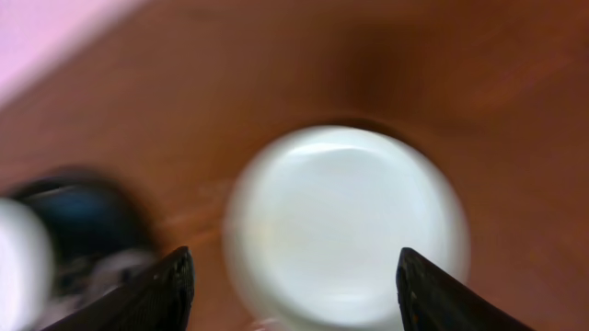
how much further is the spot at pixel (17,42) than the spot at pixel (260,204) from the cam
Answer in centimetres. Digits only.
10.3

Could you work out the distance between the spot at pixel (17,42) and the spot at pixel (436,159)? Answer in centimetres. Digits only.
52.7

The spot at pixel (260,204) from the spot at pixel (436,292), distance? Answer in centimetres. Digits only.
22.8

